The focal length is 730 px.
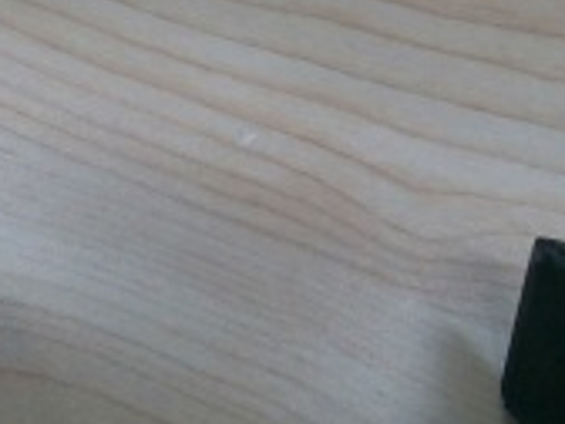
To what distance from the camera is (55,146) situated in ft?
0.37

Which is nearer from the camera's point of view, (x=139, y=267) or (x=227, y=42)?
(x=139, y=267)

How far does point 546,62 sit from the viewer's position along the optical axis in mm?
139

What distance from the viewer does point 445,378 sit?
106 mm

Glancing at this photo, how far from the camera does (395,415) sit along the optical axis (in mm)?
102

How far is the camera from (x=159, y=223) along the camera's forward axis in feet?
0.36

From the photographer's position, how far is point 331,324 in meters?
0.11

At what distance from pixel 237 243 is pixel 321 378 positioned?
0.02 m

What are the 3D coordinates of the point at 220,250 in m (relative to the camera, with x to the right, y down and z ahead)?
(-0.010, 0.006, 0.109)

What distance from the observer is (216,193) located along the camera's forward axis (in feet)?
0.38

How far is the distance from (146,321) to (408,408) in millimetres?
38

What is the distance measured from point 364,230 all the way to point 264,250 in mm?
16

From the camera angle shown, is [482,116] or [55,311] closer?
[55,311]

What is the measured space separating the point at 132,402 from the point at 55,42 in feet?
0.22

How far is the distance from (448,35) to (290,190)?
0.04 metres

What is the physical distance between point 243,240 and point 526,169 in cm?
4.8

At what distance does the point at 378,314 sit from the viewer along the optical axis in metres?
0.11

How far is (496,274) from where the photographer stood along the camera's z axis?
11.5cm

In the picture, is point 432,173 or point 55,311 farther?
point 432,173

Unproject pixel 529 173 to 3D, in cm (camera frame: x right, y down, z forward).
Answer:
(3.8, -0.6, 12.6)

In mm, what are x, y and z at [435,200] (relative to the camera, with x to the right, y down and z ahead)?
(23, -2, 120)
